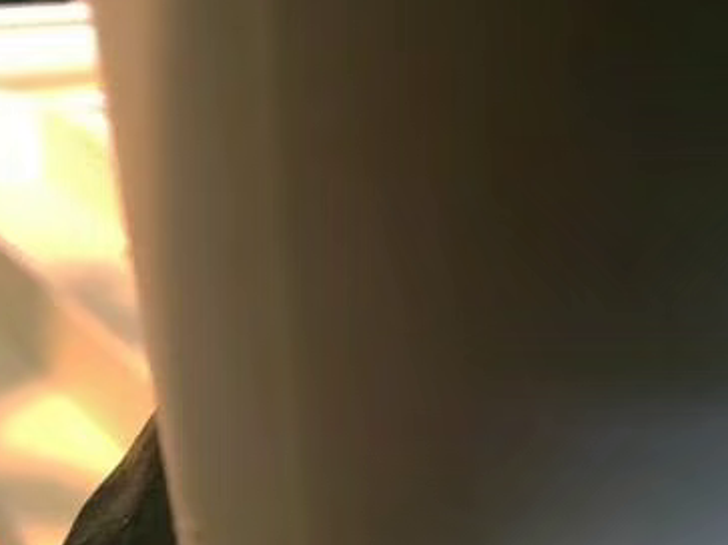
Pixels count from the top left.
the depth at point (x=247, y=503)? 0.061 m
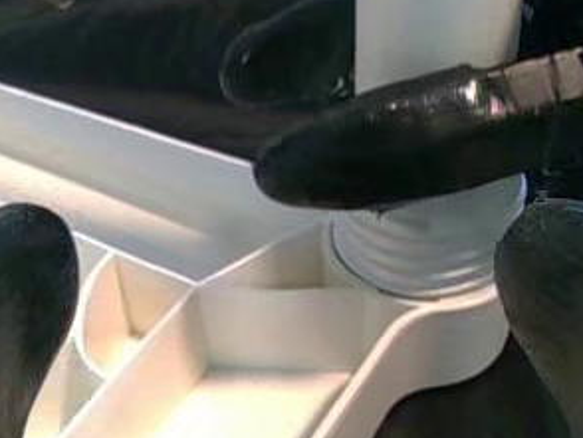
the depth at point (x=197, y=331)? 0.211 m
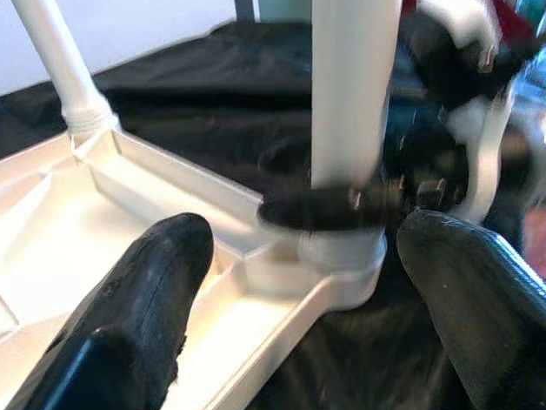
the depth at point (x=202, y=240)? 0.092 m
